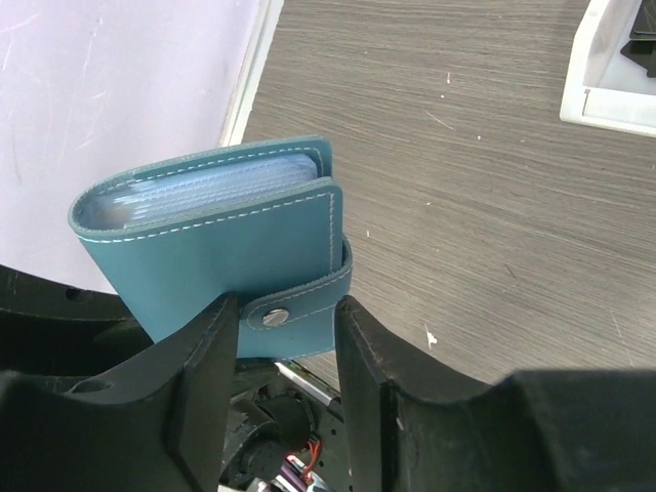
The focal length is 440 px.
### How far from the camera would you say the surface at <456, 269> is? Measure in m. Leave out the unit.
0.412

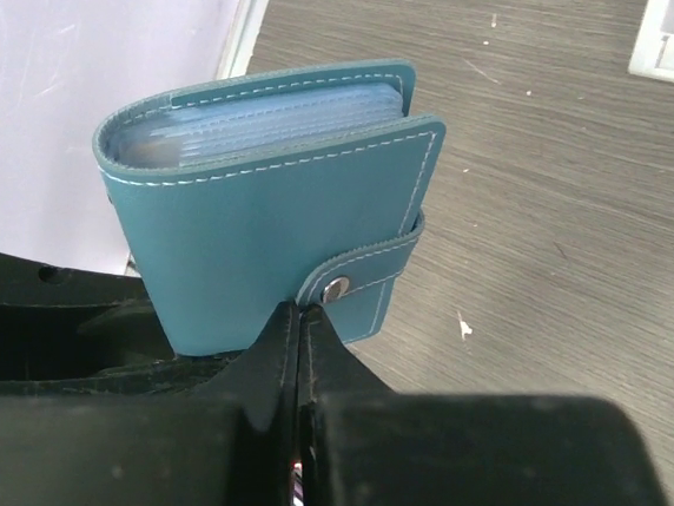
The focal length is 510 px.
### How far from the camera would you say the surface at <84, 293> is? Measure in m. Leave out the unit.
0.159

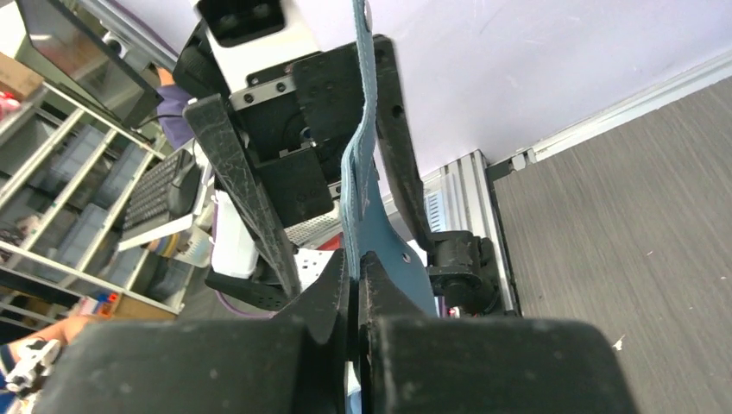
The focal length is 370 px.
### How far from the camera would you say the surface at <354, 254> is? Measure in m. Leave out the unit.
0.119

